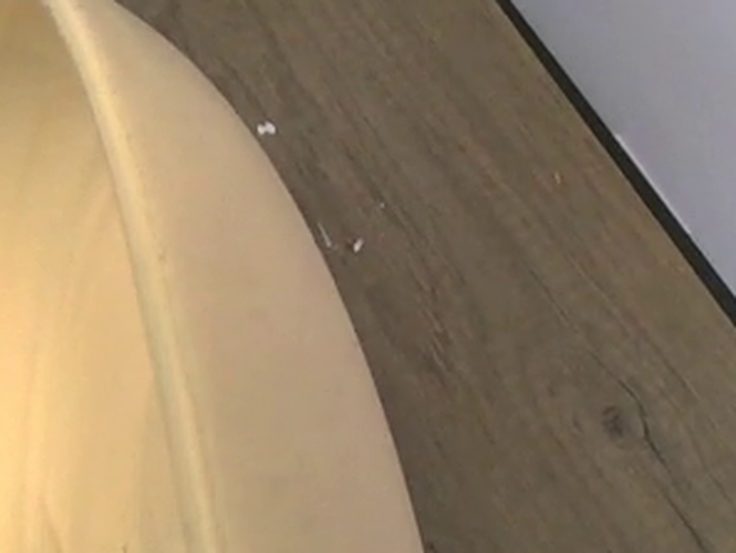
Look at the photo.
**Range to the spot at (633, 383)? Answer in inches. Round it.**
About 15 inches from the camera.

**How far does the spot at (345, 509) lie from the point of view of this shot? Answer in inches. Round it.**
It's about 3 inches away.

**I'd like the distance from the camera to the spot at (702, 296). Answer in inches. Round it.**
Close to 17 inches.

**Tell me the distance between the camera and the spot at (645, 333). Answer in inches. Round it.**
Around 16 inches.

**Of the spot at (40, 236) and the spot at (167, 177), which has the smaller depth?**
The spot at (167, 177) sits closer.

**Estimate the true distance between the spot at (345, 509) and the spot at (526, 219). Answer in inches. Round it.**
roughly 14 inches

